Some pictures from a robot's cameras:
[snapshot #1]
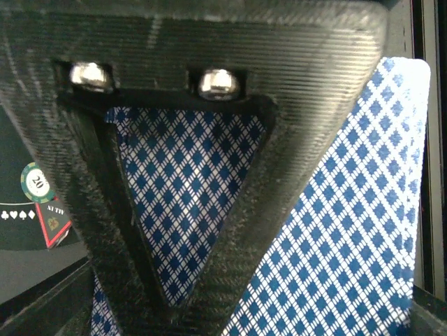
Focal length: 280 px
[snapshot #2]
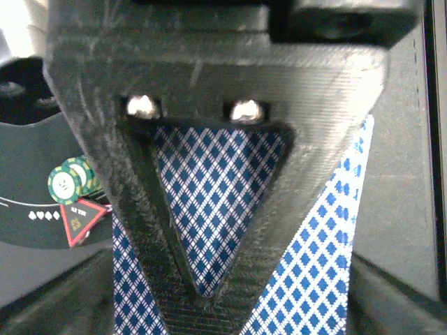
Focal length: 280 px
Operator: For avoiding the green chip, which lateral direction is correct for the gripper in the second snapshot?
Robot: Right.
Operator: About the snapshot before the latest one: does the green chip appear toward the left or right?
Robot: Left.
